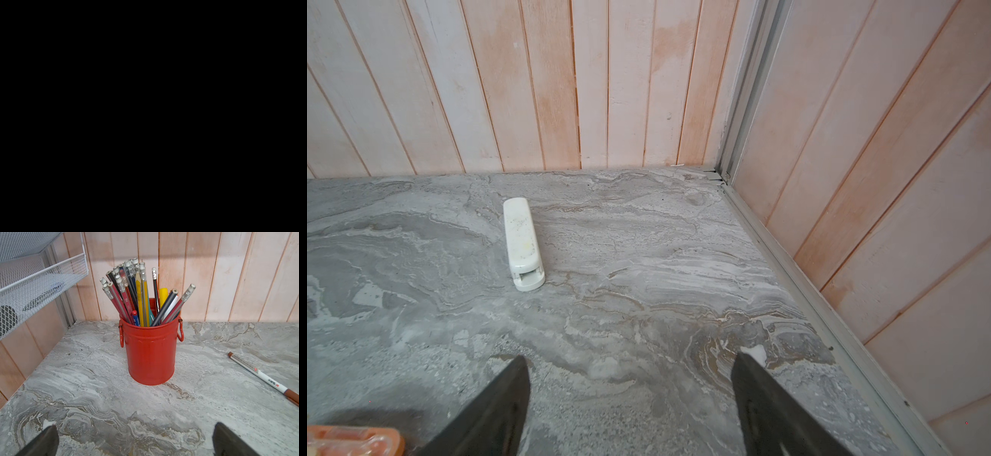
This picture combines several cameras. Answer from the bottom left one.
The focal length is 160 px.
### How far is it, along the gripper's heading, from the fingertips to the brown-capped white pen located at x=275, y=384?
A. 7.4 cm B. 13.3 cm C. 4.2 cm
B. 13.3 cm

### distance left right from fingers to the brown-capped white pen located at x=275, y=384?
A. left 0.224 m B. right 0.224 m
B. right 0.224 m

